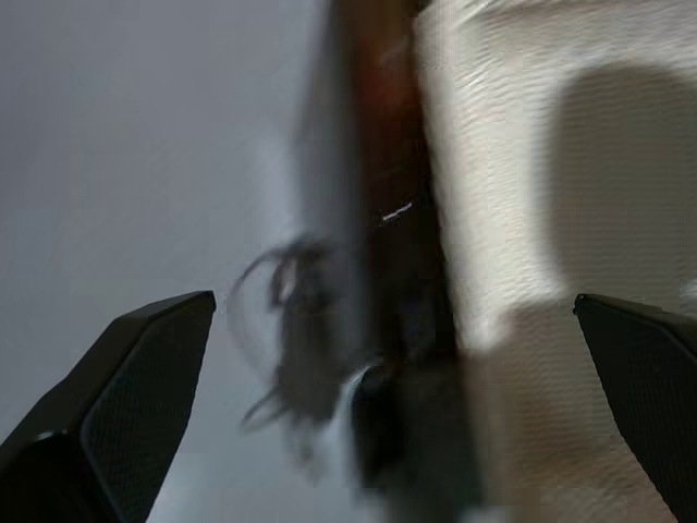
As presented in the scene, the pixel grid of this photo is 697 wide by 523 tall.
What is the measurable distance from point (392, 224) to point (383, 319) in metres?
0.062

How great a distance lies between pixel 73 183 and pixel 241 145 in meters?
0.115

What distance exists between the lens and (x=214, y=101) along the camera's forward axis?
11.45 inches

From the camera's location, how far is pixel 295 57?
294 mm

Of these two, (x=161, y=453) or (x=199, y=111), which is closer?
(x=161, y=453)

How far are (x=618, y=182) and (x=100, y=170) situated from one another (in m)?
0.364

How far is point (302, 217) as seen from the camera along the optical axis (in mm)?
288

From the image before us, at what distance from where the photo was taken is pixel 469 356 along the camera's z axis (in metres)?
0.229

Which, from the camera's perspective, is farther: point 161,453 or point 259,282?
point 259,282

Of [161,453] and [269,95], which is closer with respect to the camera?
[161,453]

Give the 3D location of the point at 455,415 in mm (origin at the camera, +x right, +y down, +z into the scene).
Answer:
(72, 98, 279)

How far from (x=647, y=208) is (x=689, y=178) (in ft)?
0.117

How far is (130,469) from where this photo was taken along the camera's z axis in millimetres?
75

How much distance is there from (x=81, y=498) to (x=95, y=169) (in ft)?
0.898

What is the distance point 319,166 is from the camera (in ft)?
0.948

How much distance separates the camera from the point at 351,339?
0.935 ft

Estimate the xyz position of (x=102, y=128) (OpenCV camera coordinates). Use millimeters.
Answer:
(-164, -93, 287)

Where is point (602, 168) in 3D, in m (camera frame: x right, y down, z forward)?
(0.188, -0.071, 0.308)

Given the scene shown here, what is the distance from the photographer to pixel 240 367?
0.932ft

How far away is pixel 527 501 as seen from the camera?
0.797 ft

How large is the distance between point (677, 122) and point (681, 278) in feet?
0.369
